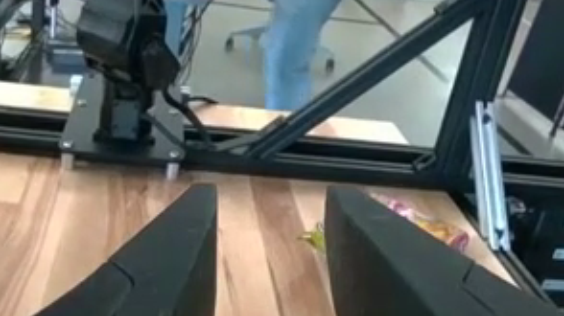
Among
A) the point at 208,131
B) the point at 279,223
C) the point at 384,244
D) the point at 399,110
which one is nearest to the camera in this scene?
the point at 384,244

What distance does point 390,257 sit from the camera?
8.0cm

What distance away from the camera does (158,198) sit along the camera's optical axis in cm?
59.8

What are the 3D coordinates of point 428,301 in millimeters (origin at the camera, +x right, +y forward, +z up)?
(16, 70, -15)

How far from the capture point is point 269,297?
50.0 centimetres

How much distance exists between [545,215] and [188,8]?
3.905 ft

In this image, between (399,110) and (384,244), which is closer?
(384,244)

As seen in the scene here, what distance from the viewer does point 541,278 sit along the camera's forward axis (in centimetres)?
77.7

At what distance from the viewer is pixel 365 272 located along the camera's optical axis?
0.088m

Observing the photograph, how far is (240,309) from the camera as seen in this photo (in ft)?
1.582

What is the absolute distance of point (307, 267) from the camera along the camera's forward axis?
21.52 inches

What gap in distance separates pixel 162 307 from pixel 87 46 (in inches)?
22.23

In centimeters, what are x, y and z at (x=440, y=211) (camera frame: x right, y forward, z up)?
(16.3, 67.3, -5.5)

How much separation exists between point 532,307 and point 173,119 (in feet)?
2.071

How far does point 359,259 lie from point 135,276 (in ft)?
0.111

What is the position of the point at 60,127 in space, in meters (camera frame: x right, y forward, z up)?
(-0.242, 0.657, 0.033)

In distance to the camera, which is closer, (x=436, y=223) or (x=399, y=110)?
(x=436, y=223)

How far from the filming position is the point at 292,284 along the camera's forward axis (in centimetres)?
52.1

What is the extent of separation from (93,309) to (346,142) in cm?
67.8

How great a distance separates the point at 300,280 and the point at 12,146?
323 millimetres

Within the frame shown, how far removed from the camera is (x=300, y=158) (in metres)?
0.691

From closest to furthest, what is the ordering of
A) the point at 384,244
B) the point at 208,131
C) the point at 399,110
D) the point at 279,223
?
the point at 384,244 → the point at 279,223 → the point at 208,131 → the point at 399,110
